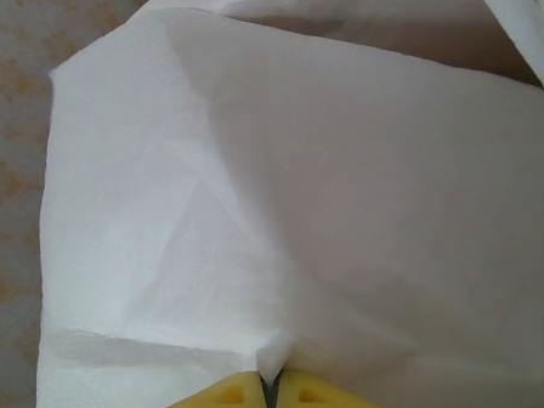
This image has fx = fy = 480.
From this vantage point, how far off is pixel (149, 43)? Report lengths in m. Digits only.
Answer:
0.135
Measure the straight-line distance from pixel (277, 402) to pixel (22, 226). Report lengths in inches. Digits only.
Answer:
26.4
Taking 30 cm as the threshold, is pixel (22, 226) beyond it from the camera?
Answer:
Yes.
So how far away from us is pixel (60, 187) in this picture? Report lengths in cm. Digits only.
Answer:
14.9
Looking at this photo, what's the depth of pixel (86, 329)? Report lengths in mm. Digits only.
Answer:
131
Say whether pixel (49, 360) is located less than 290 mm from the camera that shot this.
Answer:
Yes.
